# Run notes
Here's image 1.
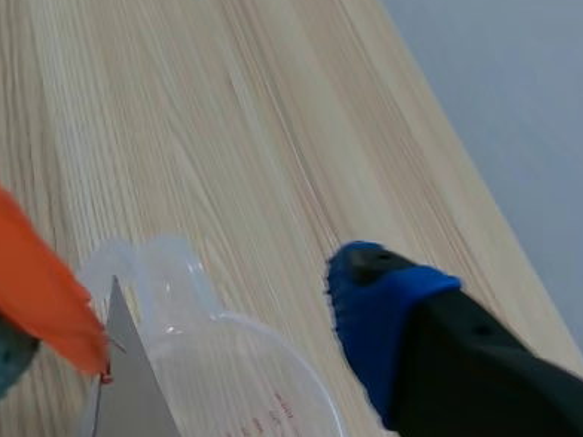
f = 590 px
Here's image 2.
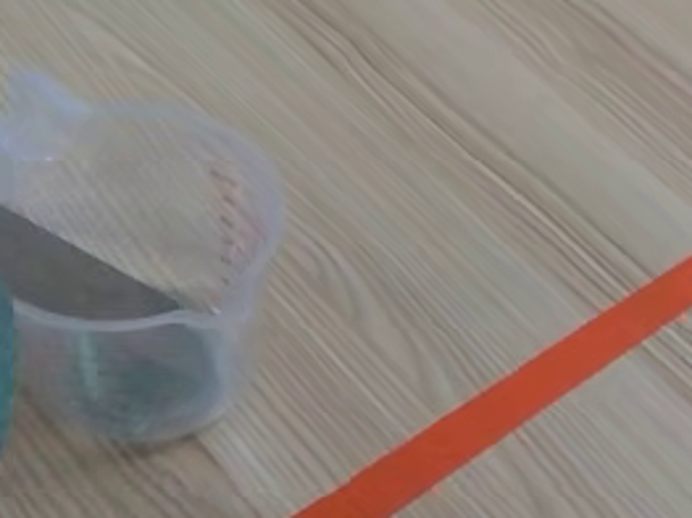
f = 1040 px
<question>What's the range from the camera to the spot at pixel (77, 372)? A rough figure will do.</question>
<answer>About 0.34 meters from the camera.</answer>
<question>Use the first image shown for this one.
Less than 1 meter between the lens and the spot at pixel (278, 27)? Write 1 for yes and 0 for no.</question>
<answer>1</answer>
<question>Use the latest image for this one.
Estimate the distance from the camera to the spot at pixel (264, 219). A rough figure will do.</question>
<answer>About 0.35 meters.</answer>
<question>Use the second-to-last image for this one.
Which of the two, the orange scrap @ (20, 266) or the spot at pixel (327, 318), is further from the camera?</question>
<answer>The spot at pixel (327, 318) is further away.</answer>
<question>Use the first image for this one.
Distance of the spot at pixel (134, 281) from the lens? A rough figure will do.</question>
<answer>It's about 0.29 meters away.</answer>
